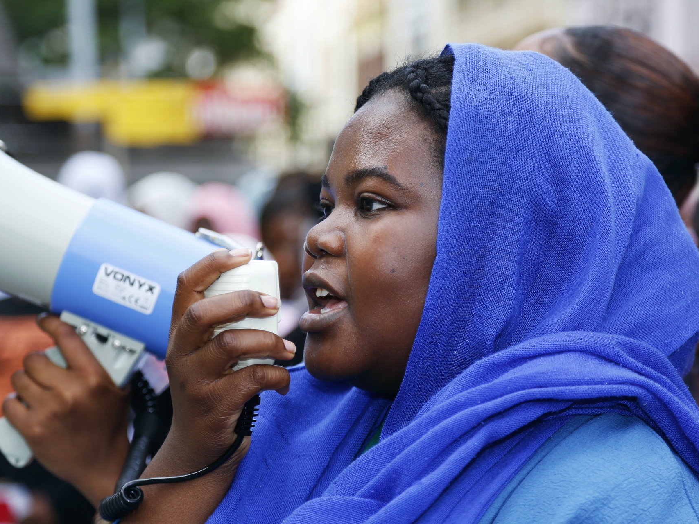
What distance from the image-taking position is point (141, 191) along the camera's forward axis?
563 cm

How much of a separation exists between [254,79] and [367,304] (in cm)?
2793

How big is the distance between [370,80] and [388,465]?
704 mm

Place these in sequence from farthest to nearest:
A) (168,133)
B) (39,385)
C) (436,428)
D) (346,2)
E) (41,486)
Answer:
(346,2)
(168,133)
(41,486)
(39,385)
(436,428)

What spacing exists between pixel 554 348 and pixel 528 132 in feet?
1.07

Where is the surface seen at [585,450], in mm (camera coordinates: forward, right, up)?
(978, 321, -256)

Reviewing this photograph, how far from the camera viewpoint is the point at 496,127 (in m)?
1.08

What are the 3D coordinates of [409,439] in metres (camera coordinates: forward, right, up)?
(1.03, 0.09, -0.26)

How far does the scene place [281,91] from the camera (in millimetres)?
17878

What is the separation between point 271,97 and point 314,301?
655 inches

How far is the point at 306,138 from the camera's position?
23.2 meters

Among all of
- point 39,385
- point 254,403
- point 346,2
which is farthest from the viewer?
point 346,2

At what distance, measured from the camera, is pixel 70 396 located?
5.28 feet

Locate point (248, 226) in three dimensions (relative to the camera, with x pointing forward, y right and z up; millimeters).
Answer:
(5837, -819, 285)

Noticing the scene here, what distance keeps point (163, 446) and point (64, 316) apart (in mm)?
487

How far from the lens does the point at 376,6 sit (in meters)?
23.3

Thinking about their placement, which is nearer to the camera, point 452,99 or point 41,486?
point 452,99

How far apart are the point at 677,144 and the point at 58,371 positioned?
155 centimetres

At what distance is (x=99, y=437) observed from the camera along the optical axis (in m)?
1.63

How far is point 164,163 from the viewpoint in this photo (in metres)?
21.2

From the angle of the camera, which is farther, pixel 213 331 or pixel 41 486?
pixel 41 486

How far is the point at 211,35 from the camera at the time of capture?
25930mm

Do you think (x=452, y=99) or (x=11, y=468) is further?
(x=11, y=468)
